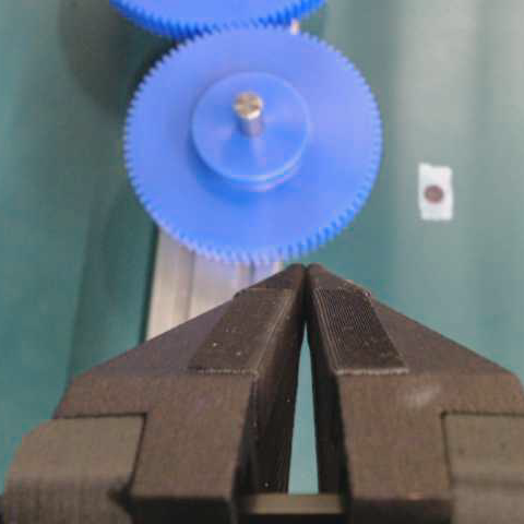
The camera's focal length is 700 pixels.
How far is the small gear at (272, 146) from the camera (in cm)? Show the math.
Real size ≈ 12.3 cm
Opposite edges: (124, 146), (381, 146)
Size in the image = 381 - 124 = 257 px
Distance = focal length × real size / size in the image = 700 × 12.3 / 257 = 33.5 cm
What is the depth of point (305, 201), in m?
0.33
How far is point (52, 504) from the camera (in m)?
0.07
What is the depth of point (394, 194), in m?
0.38
